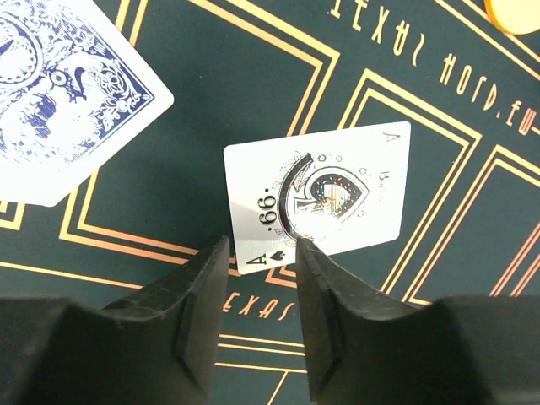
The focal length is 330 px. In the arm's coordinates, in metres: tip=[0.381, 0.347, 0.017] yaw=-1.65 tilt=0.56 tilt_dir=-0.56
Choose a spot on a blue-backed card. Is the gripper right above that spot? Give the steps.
Blue-backed card: pixel (79, 92)
Spot straight below the gripper: (258, 237)
Offset right in the picture ≈ -0.062 m
Offset up in the picture ≈ 0.065 m
Picture right, in the arm's axes = (cos(yaw), sin(yaw)) = (cos(-1.65), sin(-1.65)) = (-0.079, -0.997)
Picture up, in the arm's axes = (-sin(yaw), cos(yaw)) = (0.997, -0.079)
Move = offset right × picture right + offset up × picture up = -0.062 × (-0.079, -0.997) + 0.065 × (0.997, -0.079) = (0.070, 0.057) m
New position = tip + move = (0.381, 0.347) + (0.070, 0.057) = (0.451, 0.404) m
Distance to move = √(0.070² + 0.057²) = 0.090 m
Lined up (within 0.02 m)? 0.090 ≥ 0.02, so no
